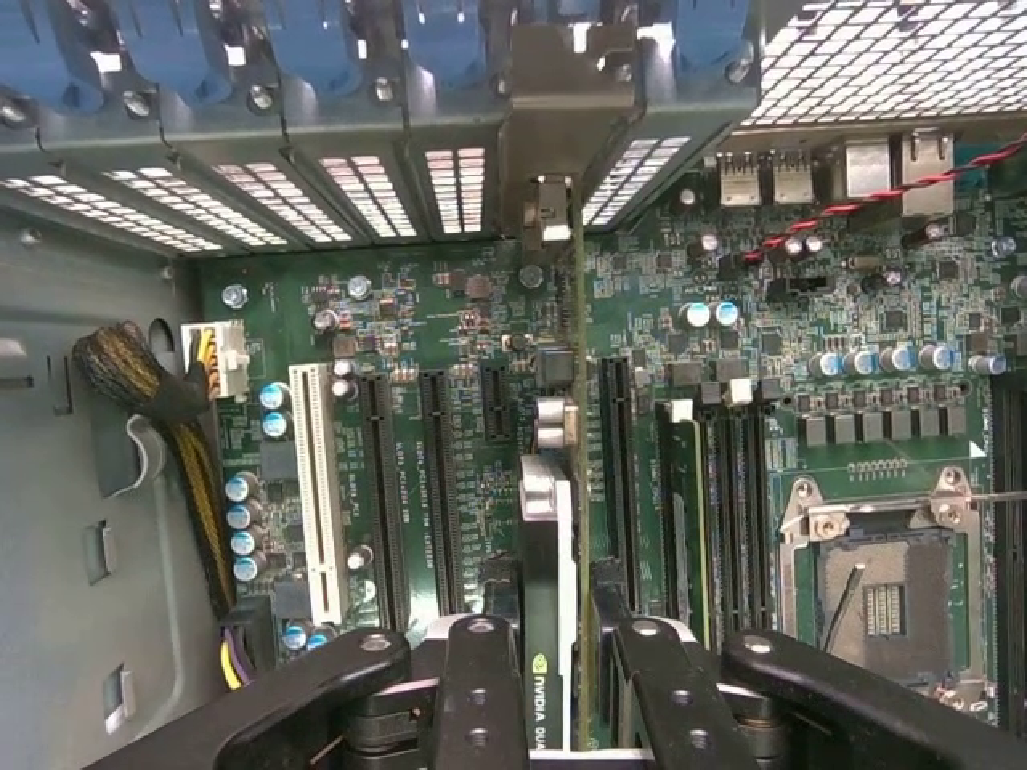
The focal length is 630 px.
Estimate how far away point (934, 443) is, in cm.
22.7
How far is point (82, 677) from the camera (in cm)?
14.7
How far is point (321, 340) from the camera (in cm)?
21.4
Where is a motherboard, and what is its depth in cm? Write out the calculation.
Location: (790, 416)
Edges: (220, 449), (994, 449)
Apparent size = 994 - 220 = 774 px
Physical size ≈ 27.5 cm
Distance from the camera = focal length * physical size / apparent size = 630 * 27.5 / 774 = 22.4 cm
